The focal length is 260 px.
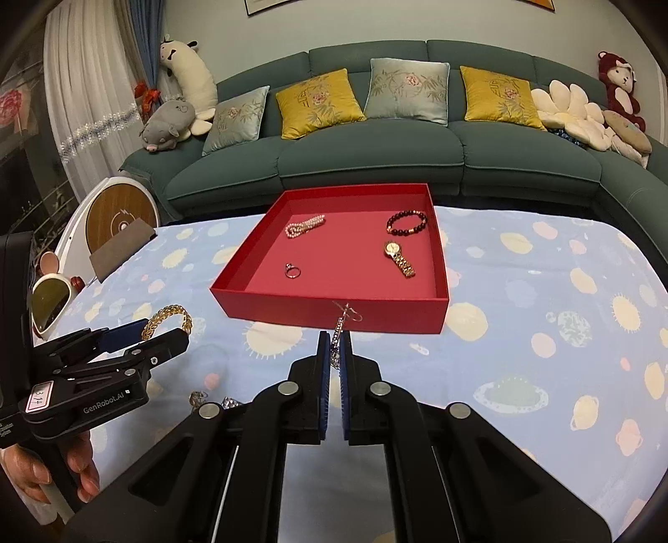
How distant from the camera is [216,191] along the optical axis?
1.04 m

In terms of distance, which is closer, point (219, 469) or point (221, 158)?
point (219, 469)

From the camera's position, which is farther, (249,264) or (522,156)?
(522,156)

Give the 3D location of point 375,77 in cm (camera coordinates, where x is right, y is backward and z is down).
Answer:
(21.3, -104.6, -100.7)

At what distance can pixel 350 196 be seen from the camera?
0.41 metres

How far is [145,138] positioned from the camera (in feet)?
3.21

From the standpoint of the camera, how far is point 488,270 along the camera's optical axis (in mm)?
271

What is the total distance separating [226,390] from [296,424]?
0.619 feet

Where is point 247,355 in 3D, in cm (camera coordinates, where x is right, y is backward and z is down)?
(-8.9, -24.4, 8.7)

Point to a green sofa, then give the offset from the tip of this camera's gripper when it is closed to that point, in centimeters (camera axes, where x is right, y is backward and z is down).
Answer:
[375, 163], offset (14.5, -70.5, -41.1)

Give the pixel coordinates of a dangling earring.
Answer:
[340,319]

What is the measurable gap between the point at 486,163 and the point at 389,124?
446 mm

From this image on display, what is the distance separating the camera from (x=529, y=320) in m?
0.21

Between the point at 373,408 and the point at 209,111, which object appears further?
the point at 209,111

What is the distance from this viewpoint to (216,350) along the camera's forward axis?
254mm

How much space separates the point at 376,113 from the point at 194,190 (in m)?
0.96

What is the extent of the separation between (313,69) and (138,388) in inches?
66.89

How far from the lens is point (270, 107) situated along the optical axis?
1242 mm

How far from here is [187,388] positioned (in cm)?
21.9
